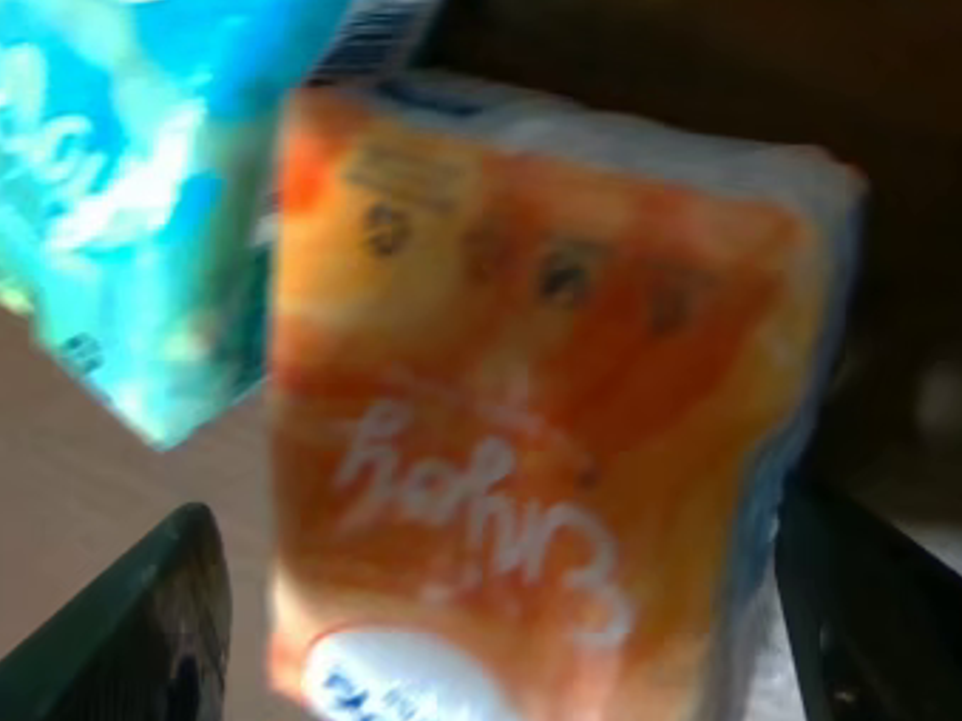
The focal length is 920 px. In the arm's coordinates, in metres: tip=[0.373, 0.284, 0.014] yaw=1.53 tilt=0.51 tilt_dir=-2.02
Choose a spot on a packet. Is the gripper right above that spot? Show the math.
Packet: at (560, 268)
Going straight down, the gripper lands at: (472, 569)
Gap right in the picture ≈ 0.013 m
Gap up in the picture ≈ 0.037 m
Picture right, in the arm's axes = (cos(yaw), sin(yaw)) = (cos(1.53), sin(1.53)) = (0.041, 0.999)
Picture up, in the arm's axes = (-sin(yaw), cos(yaw)) = (-0.999, 0.041)
Move = gap right × picture right + gap up × picture up = 0.013 × (0.041, 0.999) + 0.037 × (-0.999, 0.041) = (-0.036, 0.015) m
Target = tip + move = (0.373, 0.284) + (-0.036, 0.015) = (0.337, 0.299) m
Distance to move = √((-0.036)² + 0.015²) = 0.039 m
Lined up (within 0.02 m)? 0.039 ≥ 0.02, so no
